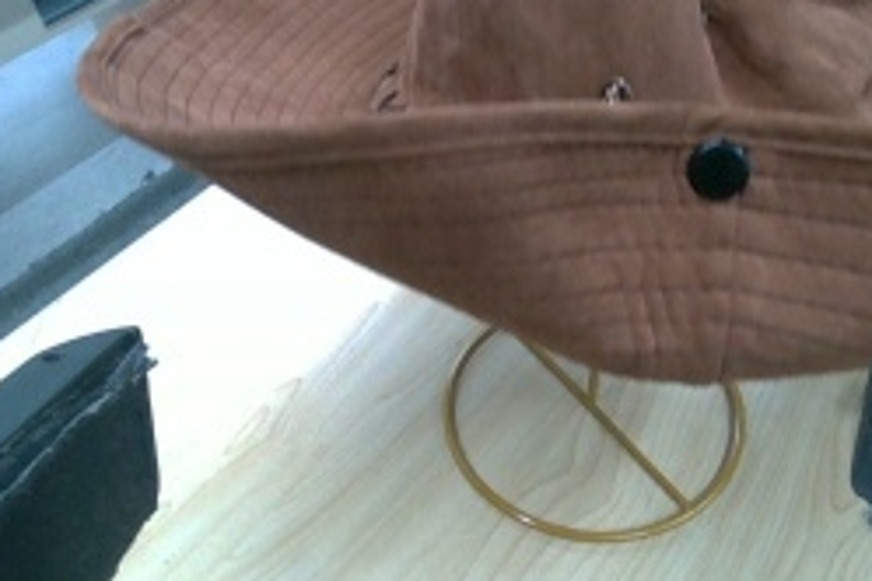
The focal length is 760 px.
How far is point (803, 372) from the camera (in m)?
0.16
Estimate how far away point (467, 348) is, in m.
0.45
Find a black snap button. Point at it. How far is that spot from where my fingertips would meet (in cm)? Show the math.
Where the fingertips would meet: at (485, 362), depth ≈ 11.4 cm
Black snap button: at (719, 166), depth ≈ 16.1 cm
Ahead = object depth - fingertip depth = 16.1 - 11.4 = 4.7 cm
Right of the fingertips ≈ 5.4 cm
Down from the fingertips ≈ -3.8 cm
Total distance = √(ahead² + right² + down²) = √(4.7² + 5.4² + (-3.8)²) = 8.1 cm
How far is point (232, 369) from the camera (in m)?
0.46
